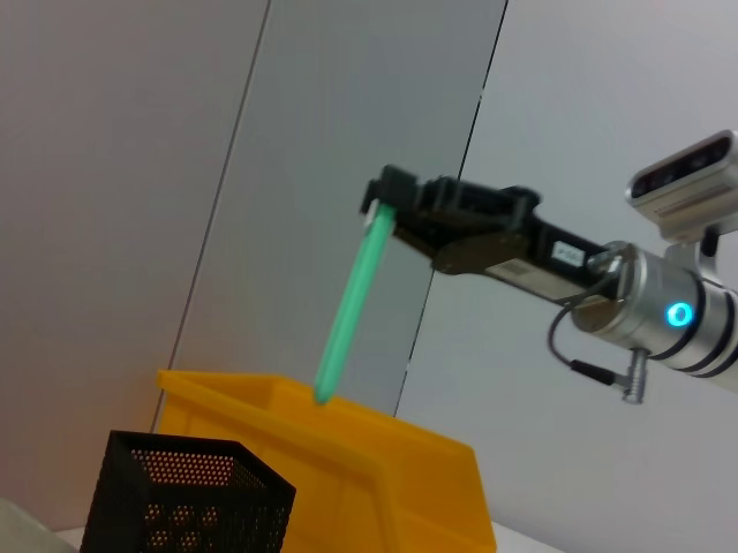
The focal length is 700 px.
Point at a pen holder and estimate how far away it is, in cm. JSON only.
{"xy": [190, 501], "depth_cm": 30.4}
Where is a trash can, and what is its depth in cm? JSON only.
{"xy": [381, 462], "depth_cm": 39.2}
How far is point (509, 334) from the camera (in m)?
0.822
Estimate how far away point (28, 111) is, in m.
0.393
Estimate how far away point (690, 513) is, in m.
0.720
